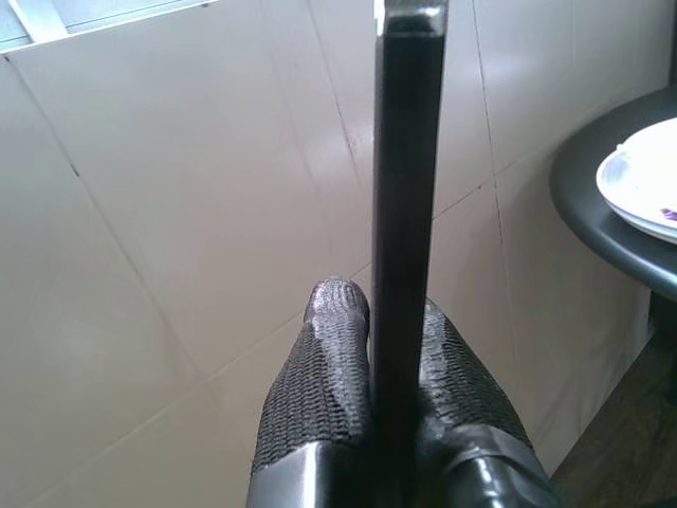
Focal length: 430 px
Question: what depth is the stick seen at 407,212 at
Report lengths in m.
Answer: I'd say 0.057 metres.

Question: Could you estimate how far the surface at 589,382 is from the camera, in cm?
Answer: It's roughly 84.8 centimetres from the lens.

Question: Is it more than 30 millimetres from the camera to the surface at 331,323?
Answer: yes

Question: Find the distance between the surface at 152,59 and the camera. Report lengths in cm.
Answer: Looks like 25.8 centimetres.

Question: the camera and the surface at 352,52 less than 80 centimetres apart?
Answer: yes

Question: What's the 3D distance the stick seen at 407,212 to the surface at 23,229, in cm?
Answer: About 25.9 centimetres.

